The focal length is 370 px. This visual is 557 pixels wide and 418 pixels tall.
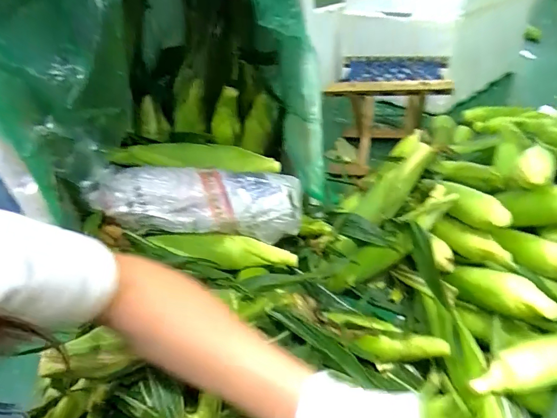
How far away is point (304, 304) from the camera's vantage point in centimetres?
53.0

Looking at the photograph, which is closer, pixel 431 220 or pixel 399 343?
pixel 399 343

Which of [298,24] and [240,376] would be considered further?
[298,24]

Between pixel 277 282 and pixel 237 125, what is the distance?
1.177 ft

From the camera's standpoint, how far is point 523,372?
0.44m

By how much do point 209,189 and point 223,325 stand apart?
0.32m

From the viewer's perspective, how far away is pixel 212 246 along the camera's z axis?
612mm

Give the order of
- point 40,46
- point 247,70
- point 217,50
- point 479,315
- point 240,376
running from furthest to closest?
point 217,50 > point 247,70 > point 479,315 > point 40,46 > point 240,376

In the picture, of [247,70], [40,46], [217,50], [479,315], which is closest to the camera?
[40,46]

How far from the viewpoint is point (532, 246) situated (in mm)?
536

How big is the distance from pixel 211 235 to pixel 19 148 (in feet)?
0.91

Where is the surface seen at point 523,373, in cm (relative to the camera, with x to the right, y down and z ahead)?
(29.7, 19.9, 43.5)

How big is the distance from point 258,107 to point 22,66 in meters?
0.35

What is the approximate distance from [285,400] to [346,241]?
373mm

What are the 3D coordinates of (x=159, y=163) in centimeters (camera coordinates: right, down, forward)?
(-20.2, -7.8, 65.2)

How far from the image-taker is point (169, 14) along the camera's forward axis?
0.65 meters

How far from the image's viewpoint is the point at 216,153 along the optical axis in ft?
2.23

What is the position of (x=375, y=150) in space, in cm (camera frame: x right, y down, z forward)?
(28.4, -17.2, 107.5)

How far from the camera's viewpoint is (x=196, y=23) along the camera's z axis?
0.65 m

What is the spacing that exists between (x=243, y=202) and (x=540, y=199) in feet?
1.55

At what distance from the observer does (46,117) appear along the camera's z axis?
19.16 inches

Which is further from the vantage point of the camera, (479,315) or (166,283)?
(479,315)

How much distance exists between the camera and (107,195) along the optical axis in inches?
23.33
